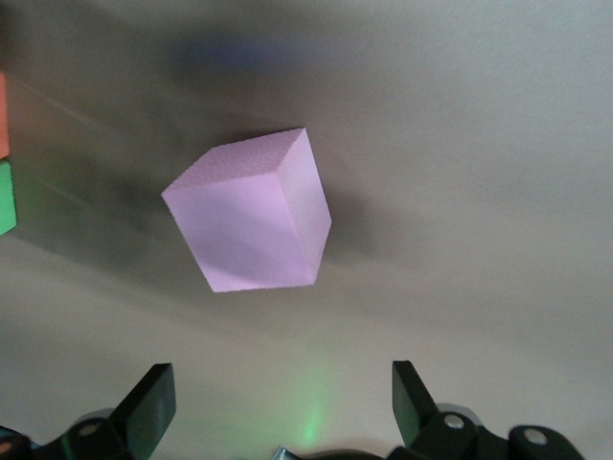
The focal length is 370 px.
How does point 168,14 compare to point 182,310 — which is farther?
point 182,310

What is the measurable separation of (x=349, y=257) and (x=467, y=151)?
0.313ft

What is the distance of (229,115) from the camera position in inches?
8.11

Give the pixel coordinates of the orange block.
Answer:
[3,115]

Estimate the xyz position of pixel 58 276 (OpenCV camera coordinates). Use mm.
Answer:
(-214, 38, 314)

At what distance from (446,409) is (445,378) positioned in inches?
1.56

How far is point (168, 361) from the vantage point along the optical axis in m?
0.35

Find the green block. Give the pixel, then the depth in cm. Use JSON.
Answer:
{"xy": [6, 196], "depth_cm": 26.8}

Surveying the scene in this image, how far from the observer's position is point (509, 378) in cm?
27.1

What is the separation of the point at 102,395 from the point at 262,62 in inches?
16.29

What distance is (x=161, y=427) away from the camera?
13.6 cm

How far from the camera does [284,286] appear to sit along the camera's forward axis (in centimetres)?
18.6

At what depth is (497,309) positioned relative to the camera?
0.24 metres

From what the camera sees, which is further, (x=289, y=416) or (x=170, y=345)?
(x=289, y=416)

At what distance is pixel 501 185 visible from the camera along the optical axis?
0.20 metres

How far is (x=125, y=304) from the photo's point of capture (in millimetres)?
316

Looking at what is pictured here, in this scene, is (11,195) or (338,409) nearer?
(11,195)

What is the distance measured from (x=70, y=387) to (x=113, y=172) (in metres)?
0.32

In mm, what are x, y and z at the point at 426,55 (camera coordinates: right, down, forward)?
(55, -82, 171)

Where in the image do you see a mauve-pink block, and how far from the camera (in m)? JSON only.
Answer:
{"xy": [251, 216], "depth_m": 0.167}
